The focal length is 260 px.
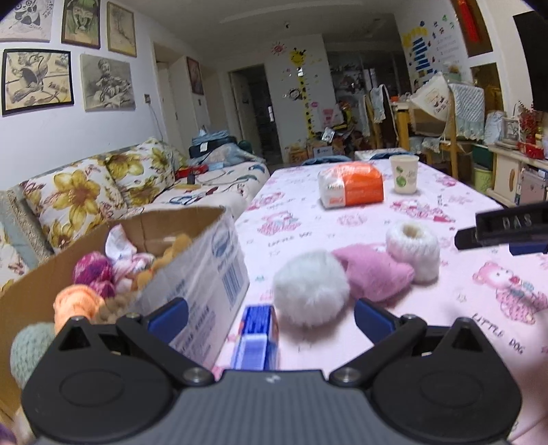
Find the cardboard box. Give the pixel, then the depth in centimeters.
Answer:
(191, 274), 18.4 centimeters

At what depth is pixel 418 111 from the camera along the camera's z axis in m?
1.603

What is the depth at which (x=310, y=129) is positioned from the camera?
12.946 feet

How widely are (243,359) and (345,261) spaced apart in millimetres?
143

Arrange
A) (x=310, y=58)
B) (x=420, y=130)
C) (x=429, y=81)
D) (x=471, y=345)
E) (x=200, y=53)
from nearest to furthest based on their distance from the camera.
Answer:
(x=471, y=345), (x=429, y=81), (x=420, y=130), (x=200, y=53), (x=310, y=58)

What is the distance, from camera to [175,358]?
0.066 metres

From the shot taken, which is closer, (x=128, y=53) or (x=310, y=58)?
(x=128, y=53)

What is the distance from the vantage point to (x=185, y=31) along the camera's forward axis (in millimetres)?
2260

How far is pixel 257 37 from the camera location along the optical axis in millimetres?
3029

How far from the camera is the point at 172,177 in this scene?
1589 millimetres

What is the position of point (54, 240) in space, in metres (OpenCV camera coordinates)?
(-0.843, 0.000, 0.726)

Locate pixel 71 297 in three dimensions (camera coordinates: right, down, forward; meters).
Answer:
(-0.190, 0.054, 0.183)

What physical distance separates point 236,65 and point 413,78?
2.821 meters

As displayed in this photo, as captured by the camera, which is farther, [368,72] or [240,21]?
[368,72]

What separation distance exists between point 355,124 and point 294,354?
167.32 inches

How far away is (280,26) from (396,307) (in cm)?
407.3

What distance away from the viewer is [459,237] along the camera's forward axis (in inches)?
6.37

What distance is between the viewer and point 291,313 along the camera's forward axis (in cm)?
20.7

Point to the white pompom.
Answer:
[309, 288]
